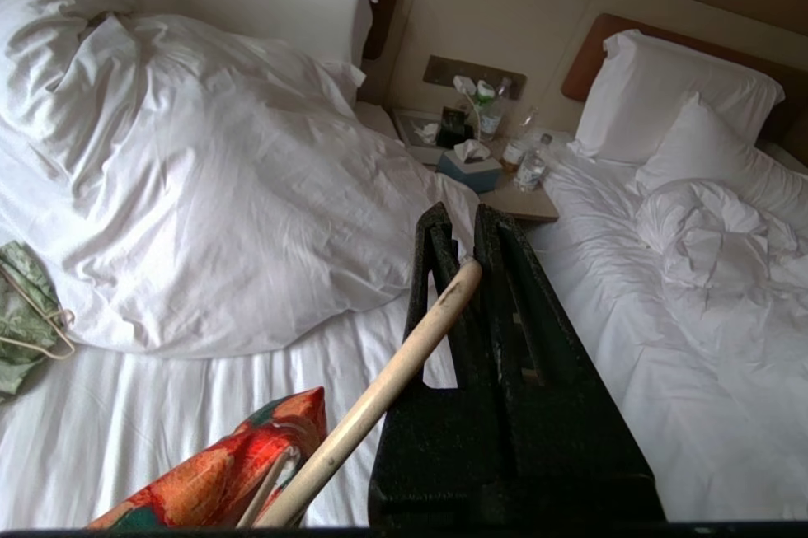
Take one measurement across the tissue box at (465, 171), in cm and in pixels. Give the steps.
Actual size ≈ 18.4 cm
Edge pixels: (437, 166), (498, 178)
Apparent size = √((498 - 437)² + (178 - 166)²) = 62 px
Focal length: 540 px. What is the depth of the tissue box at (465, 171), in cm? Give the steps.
Depth = focal length × actual size / apparent size = 540 × 18.4 / 62 = 160.3 cm
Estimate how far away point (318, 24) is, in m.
1.28
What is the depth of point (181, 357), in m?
0.82
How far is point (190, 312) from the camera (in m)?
0.79
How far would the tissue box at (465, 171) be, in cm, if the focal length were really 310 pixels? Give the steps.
Depth = focal length × actual size / apparent size = 310 × 18.4 / 62 = 92.0 cm
